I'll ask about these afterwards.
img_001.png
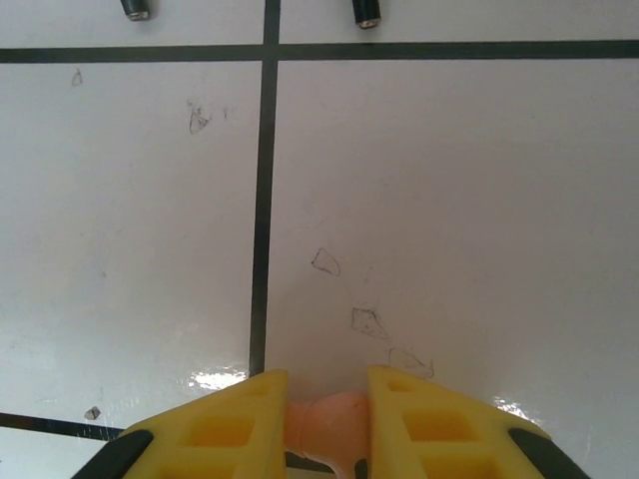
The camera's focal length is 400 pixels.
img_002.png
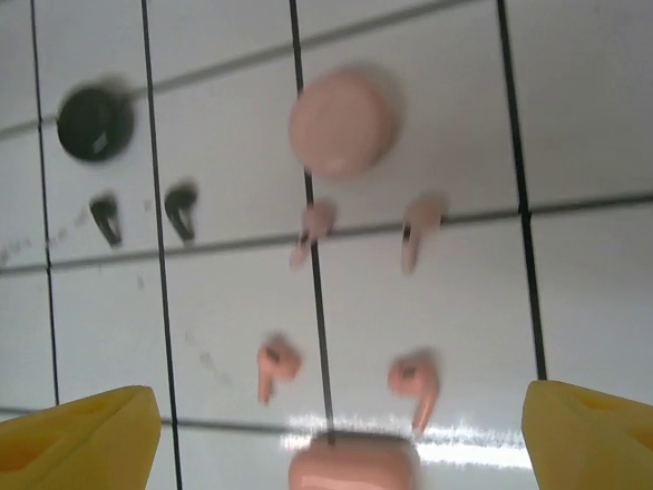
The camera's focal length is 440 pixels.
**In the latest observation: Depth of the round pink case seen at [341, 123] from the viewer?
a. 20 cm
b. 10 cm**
a

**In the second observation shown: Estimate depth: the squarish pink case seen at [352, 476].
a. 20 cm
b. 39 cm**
a

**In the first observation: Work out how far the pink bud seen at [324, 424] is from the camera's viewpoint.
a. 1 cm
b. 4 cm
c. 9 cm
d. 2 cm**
c

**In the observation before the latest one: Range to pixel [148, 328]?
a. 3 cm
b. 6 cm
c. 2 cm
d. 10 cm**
d

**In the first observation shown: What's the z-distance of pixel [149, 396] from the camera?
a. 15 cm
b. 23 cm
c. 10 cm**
c

